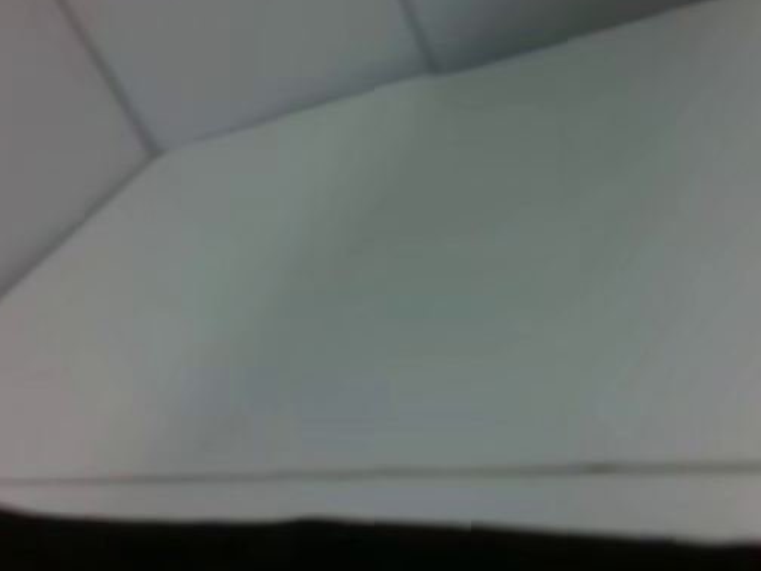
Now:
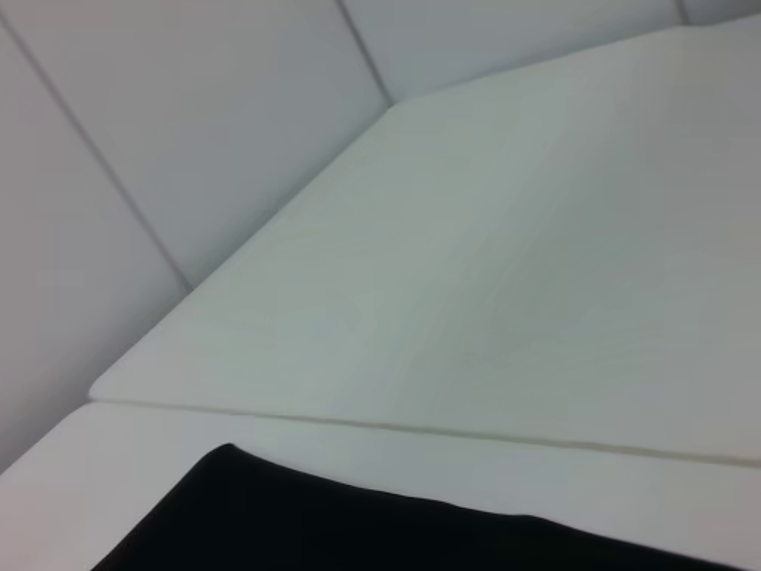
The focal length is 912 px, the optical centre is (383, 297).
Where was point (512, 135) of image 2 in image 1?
[276, 177]
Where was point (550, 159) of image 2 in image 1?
[312, 198]
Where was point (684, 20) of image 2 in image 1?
[431, 67]
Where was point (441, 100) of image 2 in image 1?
[208, 148]
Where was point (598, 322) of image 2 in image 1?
[355, 346]
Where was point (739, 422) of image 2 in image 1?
[480, 425]
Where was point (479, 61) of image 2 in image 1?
[243, 109]
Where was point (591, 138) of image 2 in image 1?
[349, 176]
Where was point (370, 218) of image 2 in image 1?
[134, 266]
